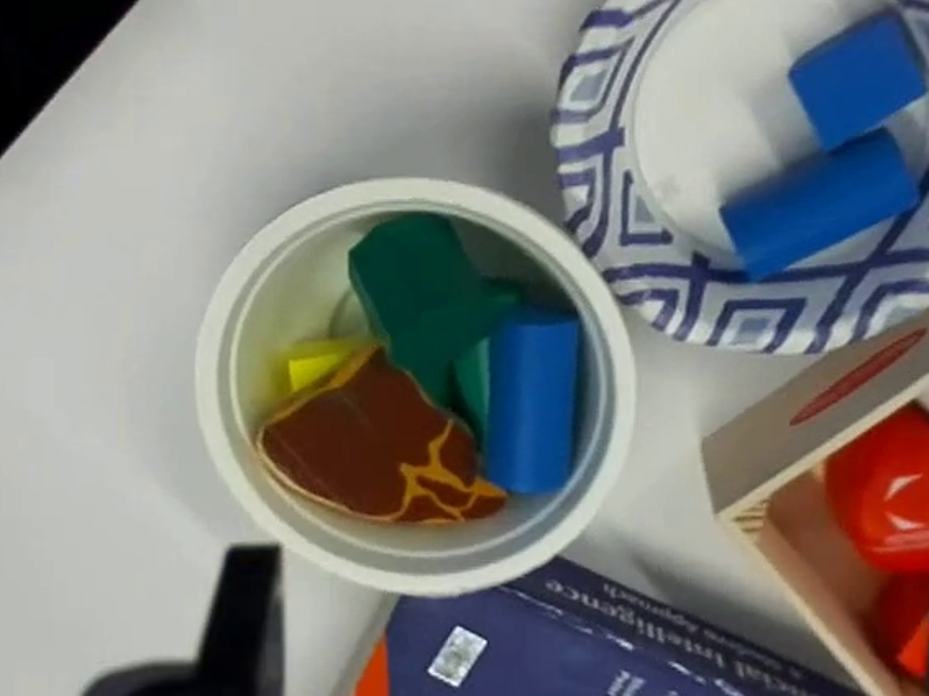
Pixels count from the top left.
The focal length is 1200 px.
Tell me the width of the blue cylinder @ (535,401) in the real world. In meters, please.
Roughly 0.03 m.
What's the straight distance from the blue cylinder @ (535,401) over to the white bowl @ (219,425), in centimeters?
Best guess: 12 cm.
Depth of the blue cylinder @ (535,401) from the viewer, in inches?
17 in or so.
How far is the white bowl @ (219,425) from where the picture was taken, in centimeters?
Depth: 44 cm.
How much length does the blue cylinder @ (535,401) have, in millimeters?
Around 70 mm long.
